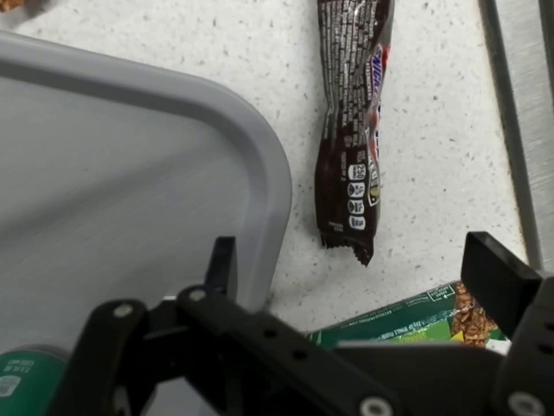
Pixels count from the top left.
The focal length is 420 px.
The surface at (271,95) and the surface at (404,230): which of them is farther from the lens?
The surface at (404,230), by depth.
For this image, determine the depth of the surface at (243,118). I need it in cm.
I'd estimate 18.9 centimeters.
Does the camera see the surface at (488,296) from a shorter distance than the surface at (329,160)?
yes
